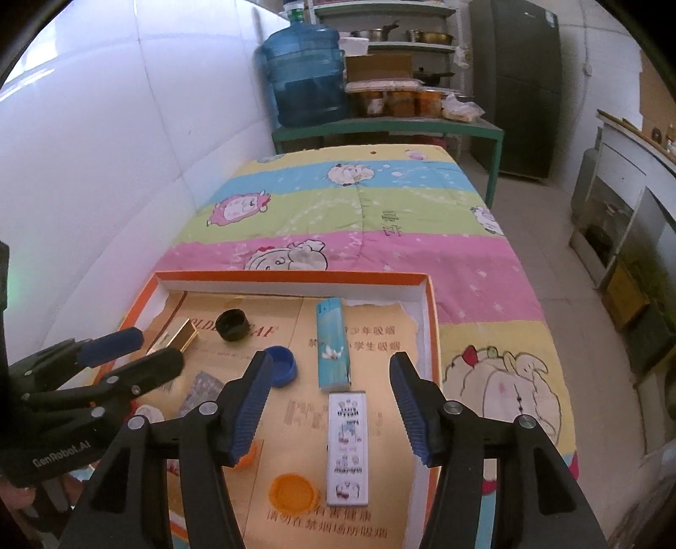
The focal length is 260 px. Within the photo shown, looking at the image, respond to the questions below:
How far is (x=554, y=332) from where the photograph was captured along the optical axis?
683 millimetres

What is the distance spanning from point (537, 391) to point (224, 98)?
77.2cm

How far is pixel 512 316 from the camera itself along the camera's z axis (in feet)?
0.649

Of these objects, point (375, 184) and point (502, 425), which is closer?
point (502, 425)

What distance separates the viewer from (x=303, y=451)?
148 millimetres

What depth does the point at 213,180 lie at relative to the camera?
0.491 meters

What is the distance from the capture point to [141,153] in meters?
0.285

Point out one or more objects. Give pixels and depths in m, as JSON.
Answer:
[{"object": "cream box", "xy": [173, 336], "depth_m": 0.202}, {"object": "patterned slim box", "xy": [200, 390], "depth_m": 0.163}, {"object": "blue cap", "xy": [281, 365], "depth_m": 0.184}, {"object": "orange-rimmed tray", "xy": [290, 277], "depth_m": 0.229}, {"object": "light-blue lighter", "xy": [332, 342], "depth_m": 0.192}, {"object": "white lighter", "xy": [348, 447], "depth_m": 0.138}]

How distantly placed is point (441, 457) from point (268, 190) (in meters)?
0.461

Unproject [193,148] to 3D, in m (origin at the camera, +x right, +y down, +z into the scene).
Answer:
(-0.279, -0.282, 0.411)

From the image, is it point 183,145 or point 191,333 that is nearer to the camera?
point 191,333

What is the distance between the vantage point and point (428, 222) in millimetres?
306

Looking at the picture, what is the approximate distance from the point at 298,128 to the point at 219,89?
1.187 feet

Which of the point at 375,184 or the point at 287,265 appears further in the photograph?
the point at 375,184

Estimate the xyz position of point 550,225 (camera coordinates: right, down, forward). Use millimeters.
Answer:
(1247, -364, 1079)

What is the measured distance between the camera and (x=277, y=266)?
10.99 inches

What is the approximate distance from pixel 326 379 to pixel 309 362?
0.025 metres

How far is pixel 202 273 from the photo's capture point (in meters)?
0.246
